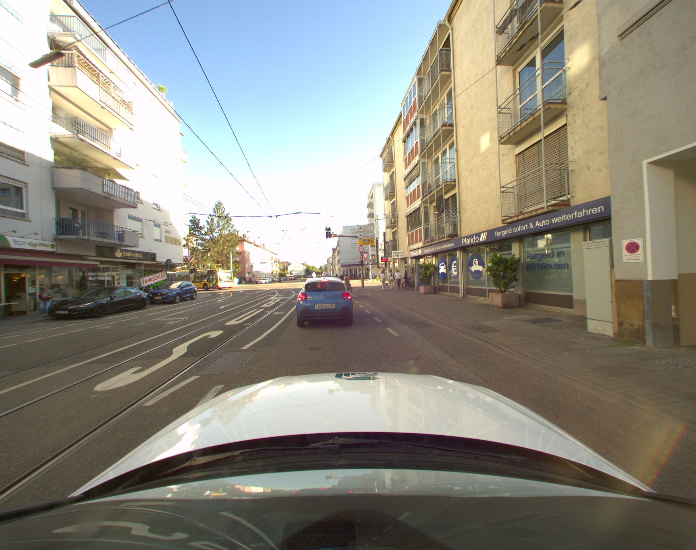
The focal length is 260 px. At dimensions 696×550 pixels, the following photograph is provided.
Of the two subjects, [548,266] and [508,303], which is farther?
[508,303]

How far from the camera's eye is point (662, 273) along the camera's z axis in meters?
4.42

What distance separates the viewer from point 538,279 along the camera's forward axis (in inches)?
354

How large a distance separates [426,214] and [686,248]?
12.5 m

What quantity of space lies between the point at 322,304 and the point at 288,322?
184cm

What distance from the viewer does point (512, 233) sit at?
8.80 metres

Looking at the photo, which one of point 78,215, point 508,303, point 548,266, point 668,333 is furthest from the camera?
point 78,215

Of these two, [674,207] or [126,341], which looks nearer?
[674,207]

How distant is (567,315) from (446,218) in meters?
7.28

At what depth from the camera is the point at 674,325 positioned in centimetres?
446

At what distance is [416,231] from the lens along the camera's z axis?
1735 centimetres

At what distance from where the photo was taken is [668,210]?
443cm

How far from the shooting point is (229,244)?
61.7m

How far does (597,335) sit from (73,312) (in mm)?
18704

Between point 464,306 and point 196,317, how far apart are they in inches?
418

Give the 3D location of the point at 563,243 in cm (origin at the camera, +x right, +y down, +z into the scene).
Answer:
(609, -85, 754)

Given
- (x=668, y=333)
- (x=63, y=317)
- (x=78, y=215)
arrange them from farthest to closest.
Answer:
1. (x=78, y=215)
2. (x=63, y=317)
3. (x=668, y=333)

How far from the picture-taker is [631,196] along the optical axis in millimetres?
4578

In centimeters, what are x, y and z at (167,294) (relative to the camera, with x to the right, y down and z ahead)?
(-1285, 142, 1808)

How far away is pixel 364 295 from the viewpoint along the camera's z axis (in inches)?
760

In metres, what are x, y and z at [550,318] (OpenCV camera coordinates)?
(5.23, 1.17, 6.89)

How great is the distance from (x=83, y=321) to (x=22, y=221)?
6253mm

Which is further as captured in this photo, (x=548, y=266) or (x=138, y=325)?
(x=138, y=325)
